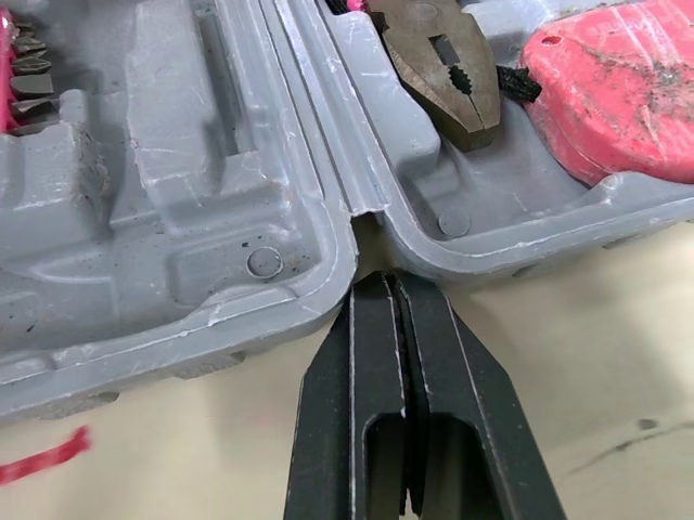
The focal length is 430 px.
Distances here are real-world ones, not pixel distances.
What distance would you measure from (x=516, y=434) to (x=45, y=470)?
9.0 centimetres

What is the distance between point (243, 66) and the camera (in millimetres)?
106

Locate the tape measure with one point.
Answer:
(612, 81)

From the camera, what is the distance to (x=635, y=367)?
0.309ft

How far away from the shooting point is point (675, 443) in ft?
0.29

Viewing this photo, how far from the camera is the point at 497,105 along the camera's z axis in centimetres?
10.6

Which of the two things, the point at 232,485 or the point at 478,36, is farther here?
the point at 478,36

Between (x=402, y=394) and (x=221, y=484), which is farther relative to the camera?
(x=221, y=484)

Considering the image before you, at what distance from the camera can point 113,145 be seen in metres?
0.10

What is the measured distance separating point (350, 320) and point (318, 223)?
0.02m

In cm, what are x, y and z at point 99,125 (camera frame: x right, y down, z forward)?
(-6.3, -3.5, 10.6)

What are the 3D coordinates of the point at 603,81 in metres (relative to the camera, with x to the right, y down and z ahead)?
(0.064, -0.046, 0.105)

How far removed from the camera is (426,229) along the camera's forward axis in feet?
0.33

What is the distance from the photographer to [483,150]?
112 millimetres

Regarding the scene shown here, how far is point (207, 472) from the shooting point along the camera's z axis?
3.29 inches

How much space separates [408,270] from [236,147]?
0.05 m

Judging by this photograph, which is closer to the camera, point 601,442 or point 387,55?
point 601,442

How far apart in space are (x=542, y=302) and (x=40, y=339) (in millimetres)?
112
